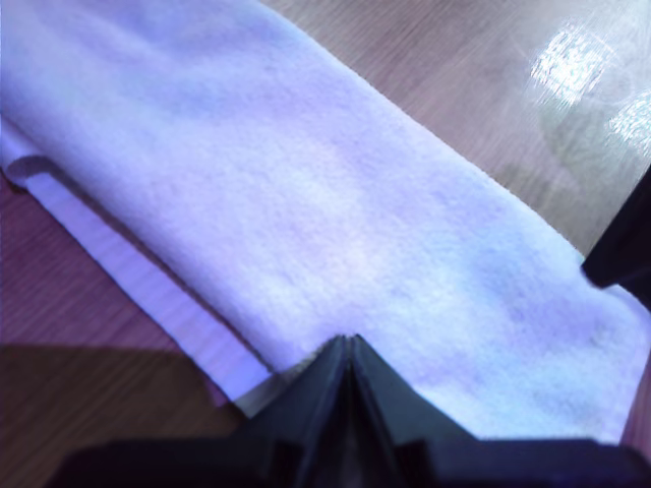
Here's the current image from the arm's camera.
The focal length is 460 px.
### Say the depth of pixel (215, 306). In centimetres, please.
Roughly 13.1 centimetres from the viewpoint.

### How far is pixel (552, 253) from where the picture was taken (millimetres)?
160 millimetres.

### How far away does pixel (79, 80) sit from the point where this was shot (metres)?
I'd estimate 0.149 metres.

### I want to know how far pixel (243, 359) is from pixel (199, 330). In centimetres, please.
1.5 centimetres

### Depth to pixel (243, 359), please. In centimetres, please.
Roughly 13.0 centimetres from the viewpoint.

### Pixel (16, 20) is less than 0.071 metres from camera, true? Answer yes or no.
No.

